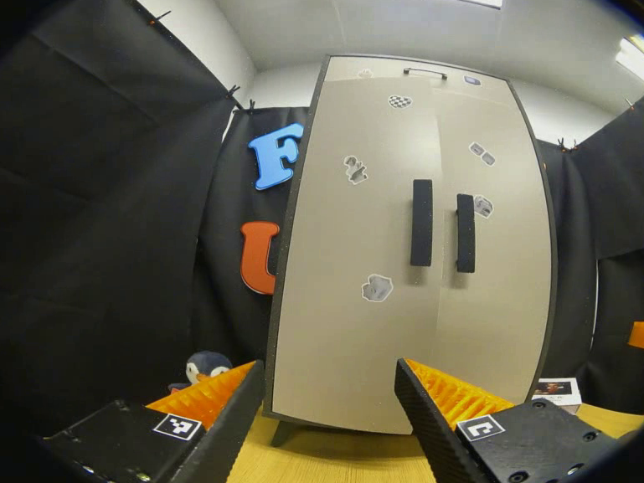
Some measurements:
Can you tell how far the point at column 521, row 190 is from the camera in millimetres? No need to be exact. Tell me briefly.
Roughly 386 mm.
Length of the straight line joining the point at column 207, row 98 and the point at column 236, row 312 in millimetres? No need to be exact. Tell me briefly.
roughly 1020 mm
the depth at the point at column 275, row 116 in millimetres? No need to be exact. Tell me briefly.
Looks like 1085 mm.
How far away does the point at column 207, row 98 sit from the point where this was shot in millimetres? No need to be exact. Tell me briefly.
Somewhere near 922 mm.
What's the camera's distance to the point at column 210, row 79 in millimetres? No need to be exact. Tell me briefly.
Around 906 mm.
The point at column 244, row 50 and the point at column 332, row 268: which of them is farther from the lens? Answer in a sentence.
I'd go with the point at column 244, row 50.
